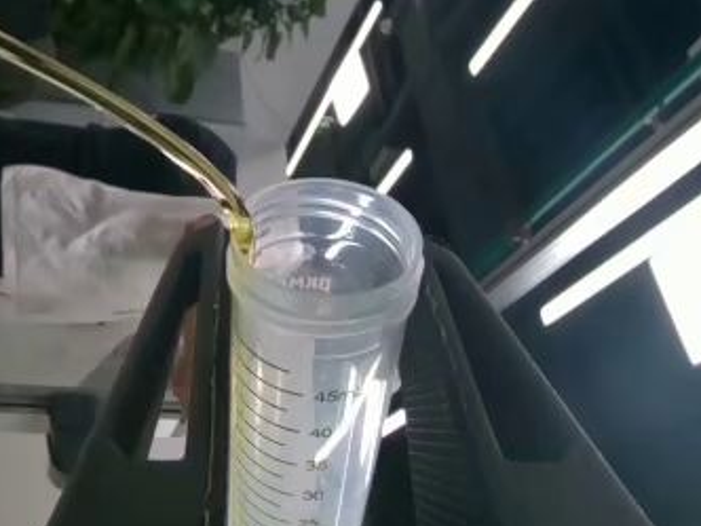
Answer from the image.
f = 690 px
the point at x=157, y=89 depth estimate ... 282 cm
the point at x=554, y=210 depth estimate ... 322 cm
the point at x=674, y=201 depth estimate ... 300 cm
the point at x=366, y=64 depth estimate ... 522 cm
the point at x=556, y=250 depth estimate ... 322 cm
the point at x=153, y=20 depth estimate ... 265 cm
